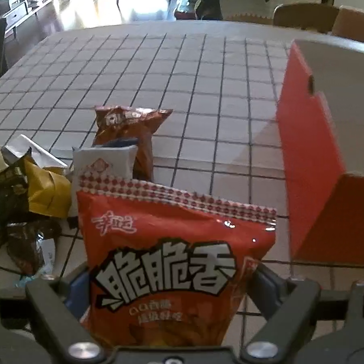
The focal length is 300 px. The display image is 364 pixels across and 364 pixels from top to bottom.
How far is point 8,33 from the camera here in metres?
2.462

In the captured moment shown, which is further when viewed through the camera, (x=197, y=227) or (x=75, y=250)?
(x=75, y=250)

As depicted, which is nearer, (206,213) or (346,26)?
(206,213)

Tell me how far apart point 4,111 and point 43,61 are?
15.5cm

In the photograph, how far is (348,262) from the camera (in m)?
0.231

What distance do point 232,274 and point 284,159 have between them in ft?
0.748

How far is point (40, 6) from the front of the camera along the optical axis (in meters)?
2.893

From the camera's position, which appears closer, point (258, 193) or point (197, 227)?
point (197, 227)

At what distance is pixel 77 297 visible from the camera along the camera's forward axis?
0.104 m

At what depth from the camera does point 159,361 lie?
52 millimetres

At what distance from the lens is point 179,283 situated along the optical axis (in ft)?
0.381

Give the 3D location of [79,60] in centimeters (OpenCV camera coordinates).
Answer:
(-18.2, -21.9, 49.0)

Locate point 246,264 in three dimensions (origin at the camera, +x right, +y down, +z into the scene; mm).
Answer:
(27, 34, 118)

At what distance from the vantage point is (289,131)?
0.299 metres

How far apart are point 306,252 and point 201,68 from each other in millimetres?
332

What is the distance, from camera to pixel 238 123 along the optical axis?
1.188 feet

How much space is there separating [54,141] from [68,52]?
0.273 meters
